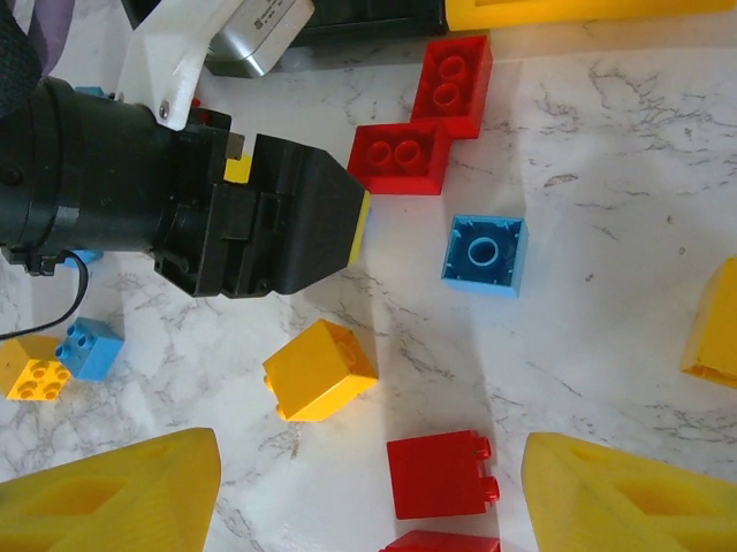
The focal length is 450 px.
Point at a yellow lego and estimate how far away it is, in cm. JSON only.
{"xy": [324, 368], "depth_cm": 20.4}
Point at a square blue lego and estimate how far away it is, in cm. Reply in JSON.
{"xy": [487, 246], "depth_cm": 20.1}
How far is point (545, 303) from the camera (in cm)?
20.2
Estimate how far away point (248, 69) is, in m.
0.175
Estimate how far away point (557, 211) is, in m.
0.210
